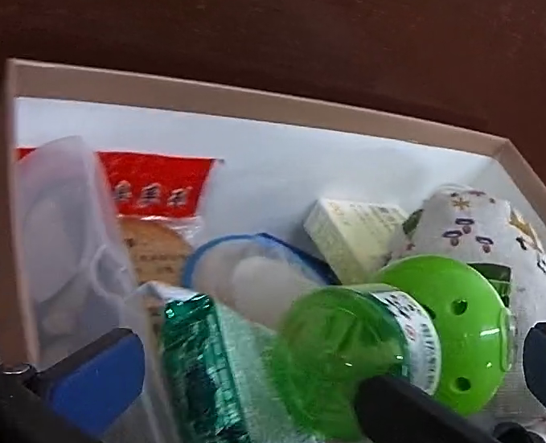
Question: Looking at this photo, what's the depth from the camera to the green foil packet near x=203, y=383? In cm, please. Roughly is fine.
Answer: Around 16 centimetres.

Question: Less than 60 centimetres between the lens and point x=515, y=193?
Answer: Yes.

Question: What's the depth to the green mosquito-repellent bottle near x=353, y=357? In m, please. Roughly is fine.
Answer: Around 0.14 metres.

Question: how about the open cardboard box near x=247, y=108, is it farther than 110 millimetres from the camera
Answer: Yes.

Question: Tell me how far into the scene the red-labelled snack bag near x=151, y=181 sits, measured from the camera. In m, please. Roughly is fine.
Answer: Around 0.27 metres.

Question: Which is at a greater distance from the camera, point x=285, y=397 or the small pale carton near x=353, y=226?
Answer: The small pale carton near x=353, y=226.

